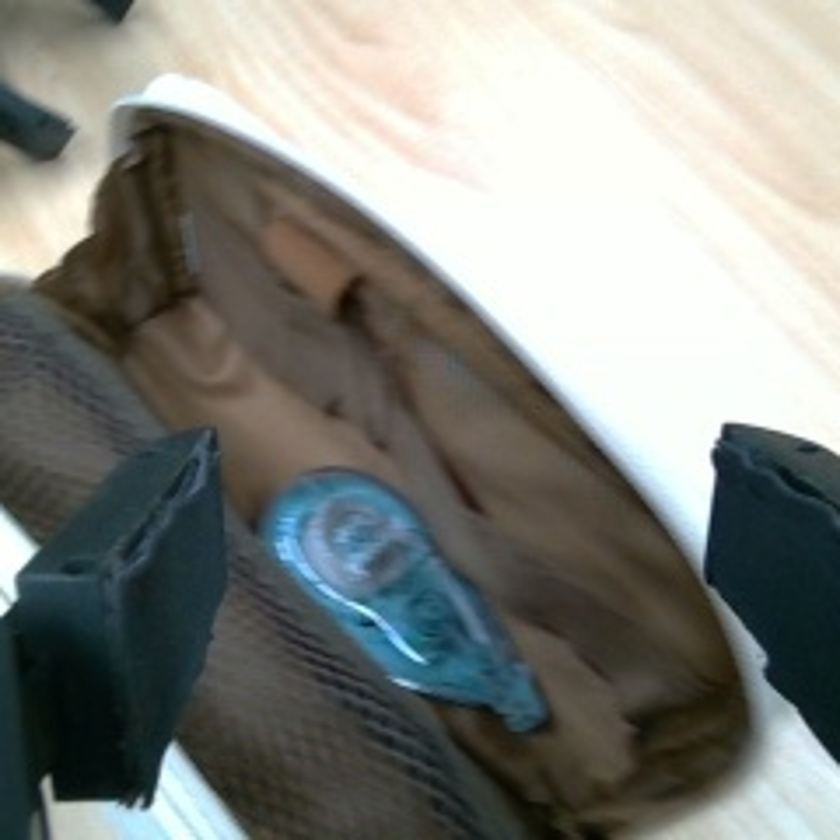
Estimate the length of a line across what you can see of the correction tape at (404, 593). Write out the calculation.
Real size ~ 9.1 cm
Opposite edges: (297, 484), (532, 730)
Size in pixels = sqrt((532 - 297)**2 + (730 - 484)**2) = 340 px
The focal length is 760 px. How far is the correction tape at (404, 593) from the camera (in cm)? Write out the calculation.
Depth = focal length * real size / size in pixels = 760 * 9.1 / 340 = 20.3 cm
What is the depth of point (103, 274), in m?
0.233
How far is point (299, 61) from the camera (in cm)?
31.9
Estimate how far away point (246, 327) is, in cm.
24.1
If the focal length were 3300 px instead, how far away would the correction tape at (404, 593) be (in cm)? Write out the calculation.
Depth = focal length * real size / size in pixels = 3300 * 9.1 / 340 = 88.3 cm
